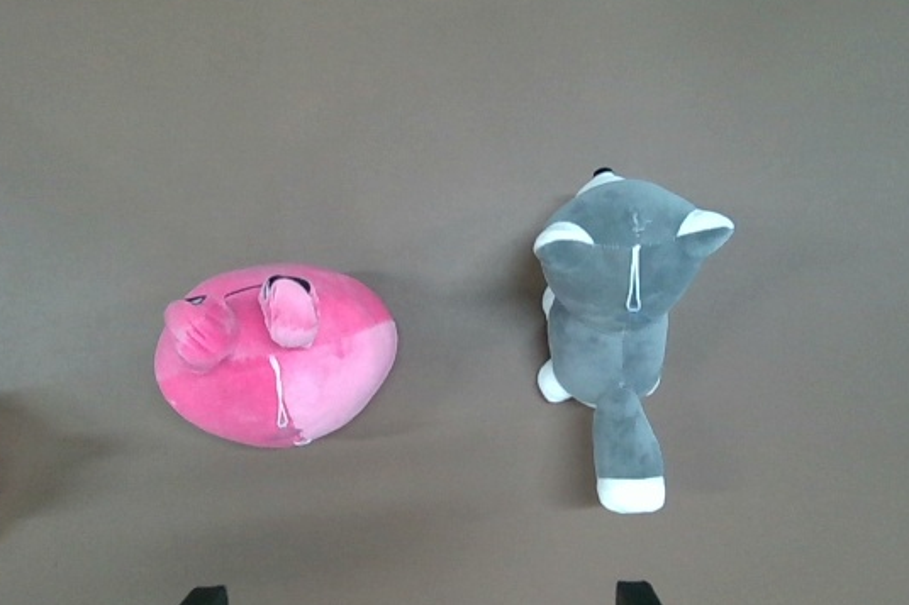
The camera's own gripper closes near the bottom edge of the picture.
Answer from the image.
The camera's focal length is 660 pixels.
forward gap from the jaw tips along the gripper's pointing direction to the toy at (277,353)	296 millimetres.
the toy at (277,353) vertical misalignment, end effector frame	Up by 28 millimetres.
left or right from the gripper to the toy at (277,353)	Left.
